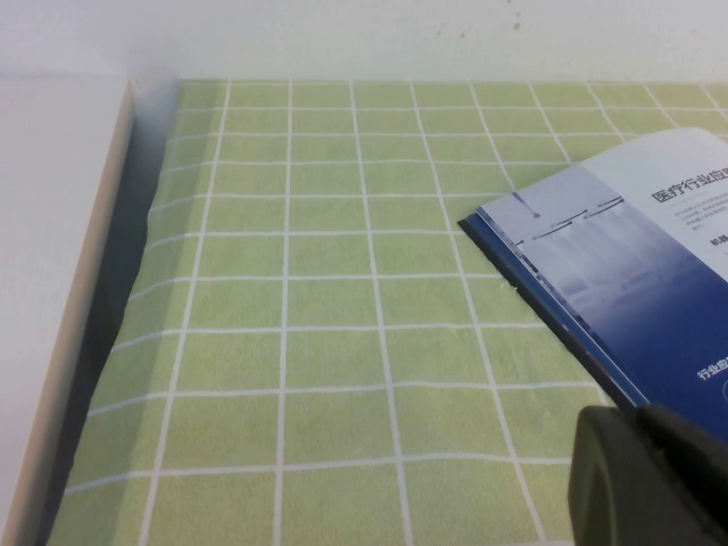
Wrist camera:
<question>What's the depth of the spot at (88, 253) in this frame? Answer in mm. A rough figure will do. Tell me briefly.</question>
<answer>Measured from the camera, the spot at (88, 253) is 409 mm away.</answer>
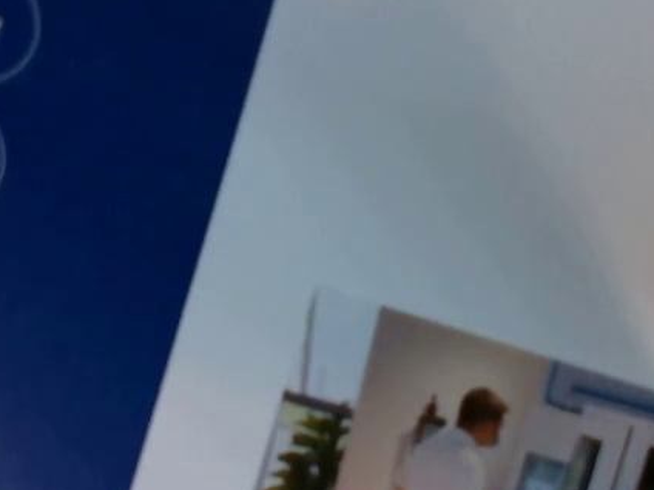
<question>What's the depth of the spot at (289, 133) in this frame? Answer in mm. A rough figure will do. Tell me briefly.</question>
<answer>Measured from the camera, the spot at (289, 133) is 130 mm away.</answer>
